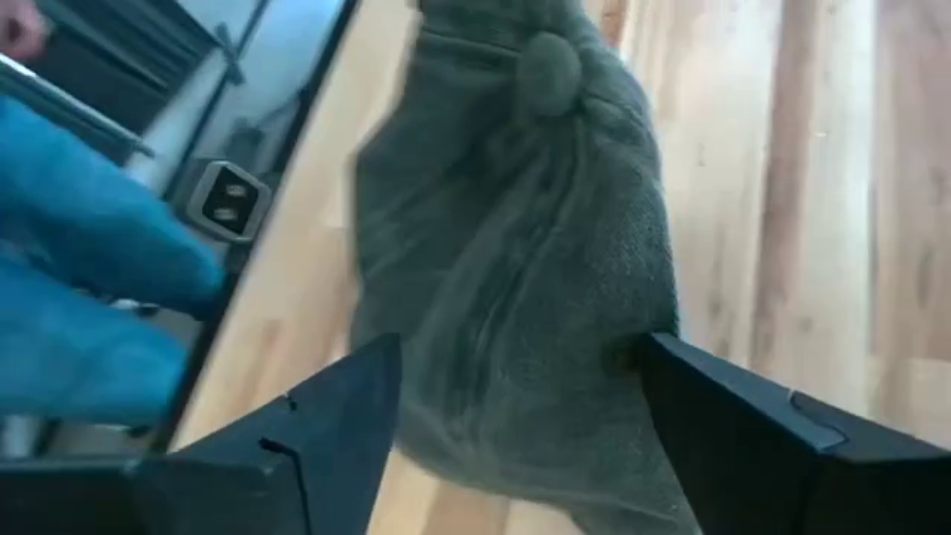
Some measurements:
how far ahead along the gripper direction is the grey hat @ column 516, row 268 Around 1.3 cm.
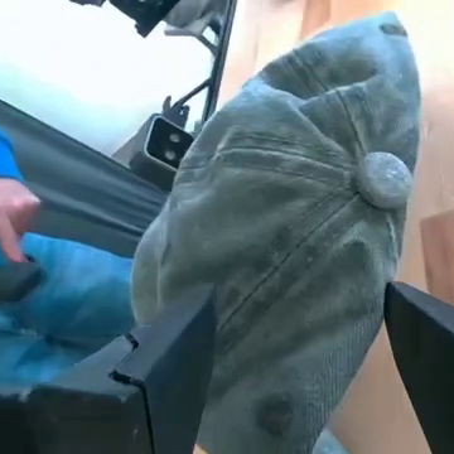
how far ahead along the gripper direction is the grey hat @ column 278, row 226 Around 1.0 cm.
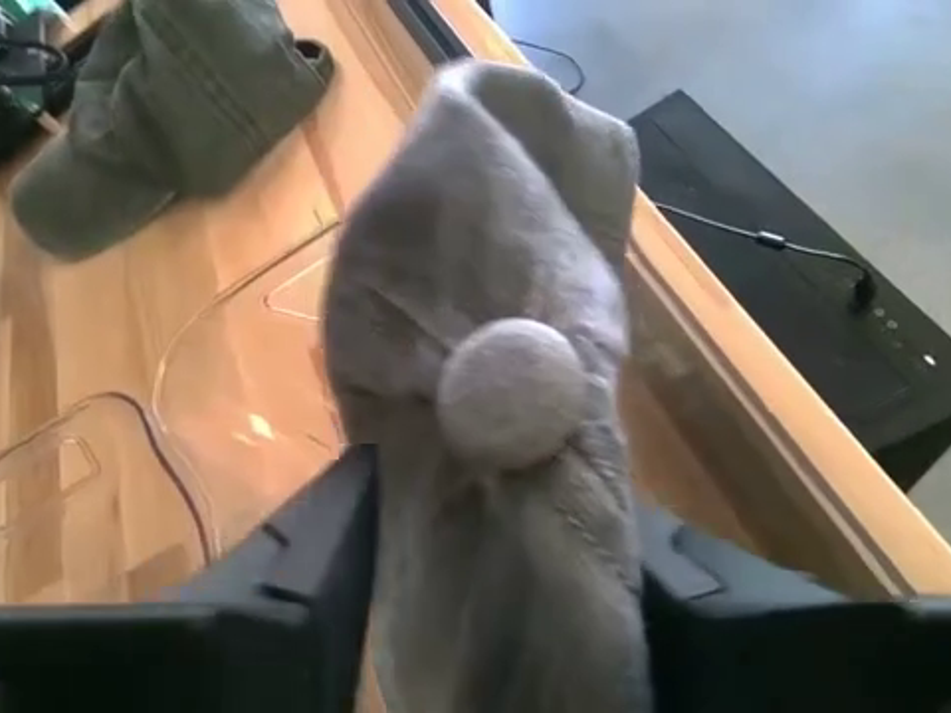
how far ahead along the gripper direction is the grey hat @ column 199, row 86 Around 34.7 cm.
